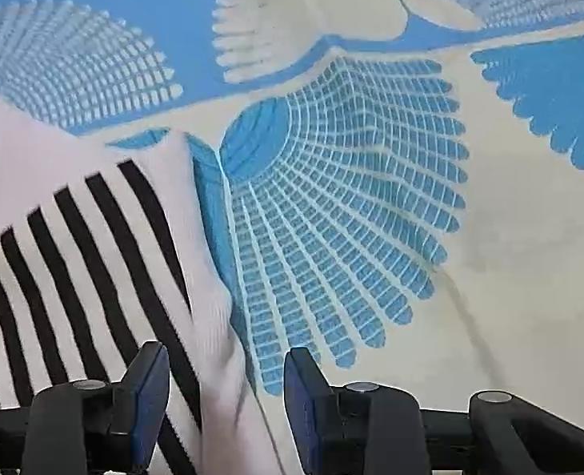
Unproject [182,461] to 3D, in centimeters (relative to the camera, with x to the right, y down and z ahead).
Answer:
(-3.7, 7.8, 19.6)

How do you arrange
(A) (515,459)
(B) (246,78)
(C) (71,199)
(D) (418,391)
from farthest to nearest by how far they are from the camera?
1. (B) (246,78)
2. (C) (71,199)
3. (D) (418,391)
4. (A) (515,459)

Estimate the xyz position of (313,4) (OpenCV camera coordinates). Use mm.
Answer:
(14, -138, 337)

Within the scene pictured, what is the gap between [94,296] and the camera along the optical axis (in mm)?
233

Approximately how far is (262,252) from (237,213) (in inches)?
0.91

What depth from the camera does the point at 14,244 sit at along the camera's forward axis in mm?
245

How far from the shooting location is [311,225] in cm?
25.5

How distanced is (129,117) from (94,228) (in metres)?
0.080

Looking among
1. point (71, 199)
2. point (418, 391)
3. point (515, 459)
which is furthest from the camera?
point (71, 199)

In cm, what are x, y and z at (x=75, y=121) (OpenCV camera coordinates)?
(-11.4, -6.2, 29.9)

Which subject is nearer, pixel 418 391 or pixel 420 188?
pixel 418 391

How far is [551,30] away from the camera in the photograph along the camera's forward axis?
0.324 metres

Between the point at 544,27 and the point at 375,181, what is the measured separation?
16.4cm

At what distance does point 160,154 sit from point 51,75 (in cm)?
11.4

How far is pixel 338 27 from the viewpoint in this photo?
1.064ft

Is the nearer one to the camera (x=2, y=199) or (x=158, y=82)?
(x=2, y=199)

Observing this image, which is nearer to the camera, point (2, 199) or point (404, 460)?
point (404, 460)

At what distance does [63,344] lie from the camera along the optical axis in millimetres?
224

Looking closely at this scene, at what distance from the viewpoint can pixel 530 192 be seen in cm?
26.1

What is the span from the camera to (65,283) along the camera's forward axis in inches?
9.32

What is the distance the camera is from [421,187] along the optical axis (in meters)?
0.264

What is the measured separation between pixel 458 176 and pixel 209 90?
0.442 feet

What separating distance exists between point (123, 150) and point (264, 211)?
0.076 m
